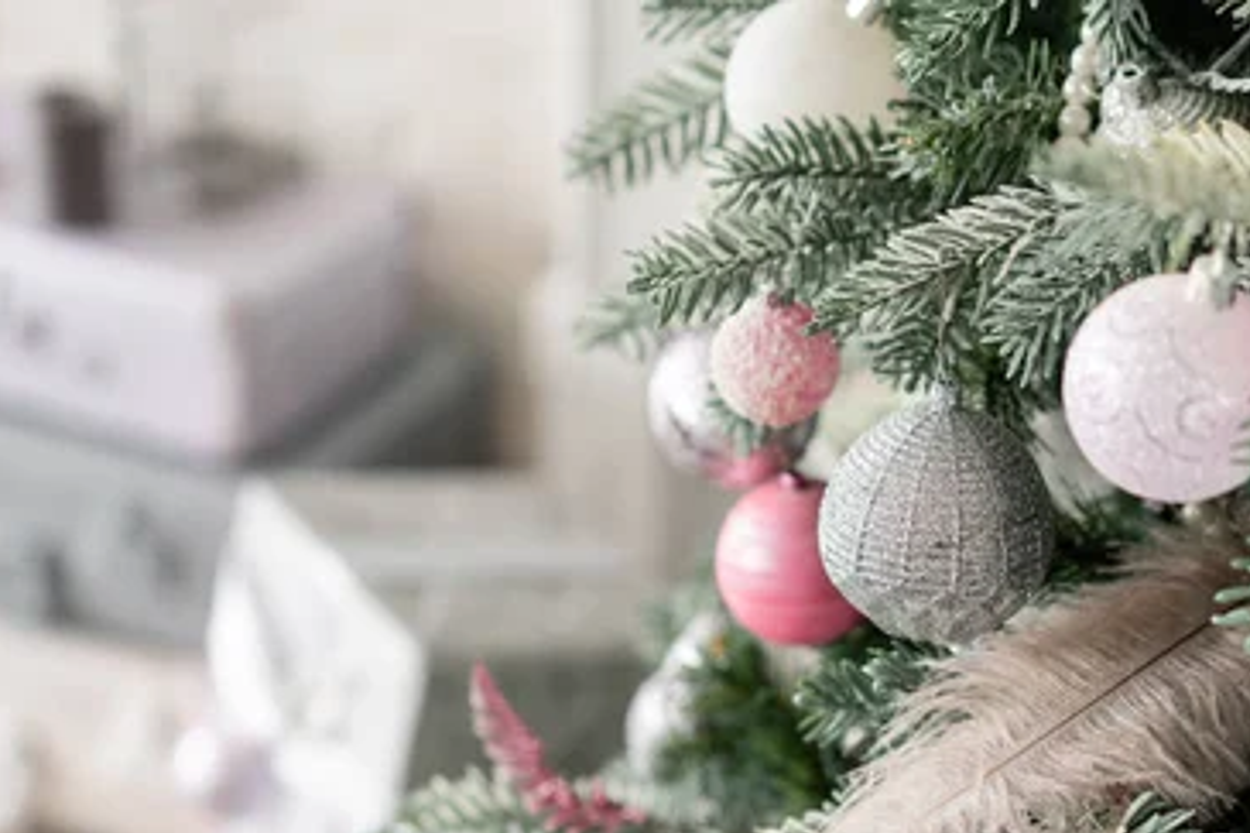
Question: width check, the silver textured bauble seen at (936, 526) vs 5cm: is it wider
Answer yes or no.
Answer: Yes

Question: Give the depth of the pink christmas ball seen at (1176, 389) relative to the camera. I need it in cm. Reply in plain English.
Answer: The pink christmas ball seen at (1176, 389) is at a depth of 103.3cm.

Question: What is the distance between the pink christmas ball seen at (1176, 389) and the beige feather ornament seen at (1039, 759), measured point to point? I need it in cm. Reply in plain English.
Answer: The segment joining the pink christmas ball seen at (1176, 389) and the beige feather ornament seen at (1039, 759) has a length of 15.7cm.

